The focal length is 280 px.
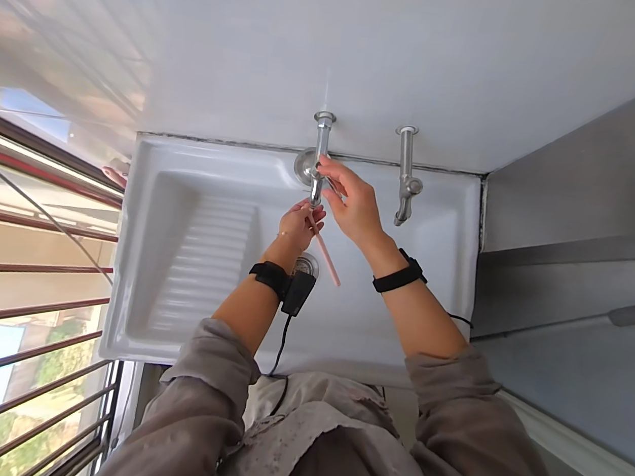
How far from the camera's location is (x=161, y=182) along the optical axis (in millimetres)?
689

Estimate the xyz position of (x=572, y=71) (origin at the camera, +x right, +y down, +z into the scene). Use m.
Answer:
(0.393, -0.257, 0.437)

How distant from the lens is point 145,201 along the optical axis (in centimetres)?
66.6

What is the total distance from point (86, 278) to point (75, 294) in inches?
2.58

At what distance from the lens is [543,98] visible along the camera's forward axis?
49.0 cm

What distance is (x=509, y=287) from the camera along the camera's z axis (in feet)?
2.55

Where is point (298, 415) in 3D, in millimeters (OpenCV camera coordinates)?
(-21, 203, 324)

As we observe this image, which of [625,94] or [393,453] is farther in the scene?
[625,94]

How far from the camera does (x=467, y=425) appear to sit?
0.914 ft

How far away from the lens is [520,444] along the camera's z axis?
0.914 ft

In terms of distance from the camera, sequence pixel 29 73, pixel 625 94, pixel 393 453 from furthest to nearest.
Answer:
1. pixel 29 73
2. pixel 625 94
3. pixel 393 453

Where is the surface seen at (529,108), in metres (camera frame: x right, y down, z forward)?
(0.386, -0.236, 0.517)

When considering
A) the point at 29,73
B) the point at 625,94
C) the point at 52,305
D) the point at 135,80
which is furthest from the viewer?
the point at 135,80

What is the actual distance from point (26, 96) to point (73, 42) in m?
0.19

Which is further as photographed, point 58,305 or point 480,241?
point 58,305

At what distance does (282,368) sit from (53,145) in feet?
2.90

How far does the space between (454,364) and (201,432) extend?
0.28 metres

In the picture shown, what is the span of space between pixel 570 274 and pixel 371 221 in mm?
573

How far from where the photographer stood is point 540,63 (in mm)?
475

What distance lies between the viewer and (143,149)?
65.7 centimetres

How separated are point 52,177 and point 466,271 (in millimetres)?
1118

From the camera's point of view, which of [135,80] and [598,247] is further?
[135,80]

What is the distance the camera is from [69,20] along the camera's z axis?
29.04 inches
